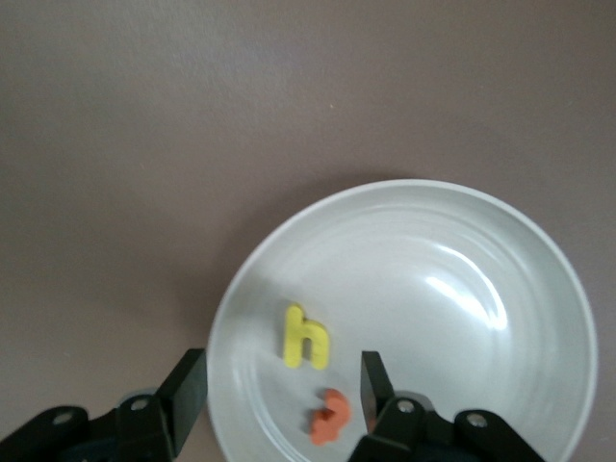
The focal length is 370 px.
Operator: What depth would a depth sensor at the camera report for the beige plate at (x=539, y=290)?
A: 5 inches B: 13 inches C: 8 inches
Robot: C: 8 inches
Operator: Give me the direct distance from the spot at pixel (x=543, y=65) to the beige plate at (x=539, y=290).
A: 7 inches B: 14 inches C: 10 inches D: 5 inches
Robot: D: 5 inches
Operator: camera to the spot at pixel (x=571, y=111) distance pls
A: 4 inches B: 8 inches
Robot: B: 8 inches
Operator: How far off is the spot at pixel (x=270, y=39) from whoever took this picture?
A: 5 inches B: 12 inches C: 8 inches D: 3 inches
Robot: C: 8 inches
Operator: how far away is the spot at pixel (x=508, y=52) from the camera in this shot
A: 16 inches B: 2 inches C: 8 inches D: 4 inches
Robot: C: 8 inches
